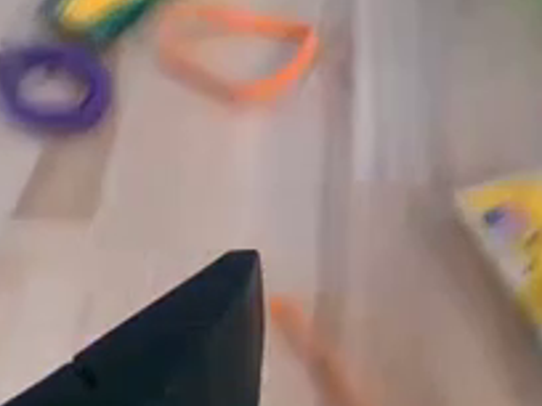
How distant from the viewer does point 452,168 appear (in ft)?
1.080

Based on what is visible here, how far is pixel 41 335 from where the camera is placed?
0.990ft

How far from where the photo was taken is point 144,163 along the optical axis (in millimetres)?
341

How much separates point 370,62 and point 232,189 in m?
0.086

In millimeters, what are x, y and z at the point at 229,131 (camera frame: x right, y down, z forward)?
(-15, -29, 348)

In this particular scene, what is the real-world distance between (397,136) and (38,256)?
0.141 metres

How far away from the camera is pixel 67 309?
306 millimetres

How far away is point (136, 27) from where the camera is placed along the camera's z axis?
386 millimetres

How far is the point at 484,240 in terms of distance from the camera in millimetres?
294

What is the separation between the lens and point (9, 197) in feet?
1.104

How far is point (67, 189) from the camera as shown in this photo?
0.337 meters

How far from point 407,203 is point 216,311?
0.791 ft

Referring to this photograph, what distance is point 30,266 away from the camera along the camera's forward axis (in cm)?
31.7

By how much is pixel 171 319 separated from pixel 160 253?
23.4 centimetres

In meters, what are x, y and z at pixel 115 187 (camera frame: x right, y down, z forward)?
(-0.058, -0.007, 0.336)

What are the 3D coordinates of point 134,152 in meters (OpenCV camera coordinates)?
(-0.052, -0.021, 0.345)
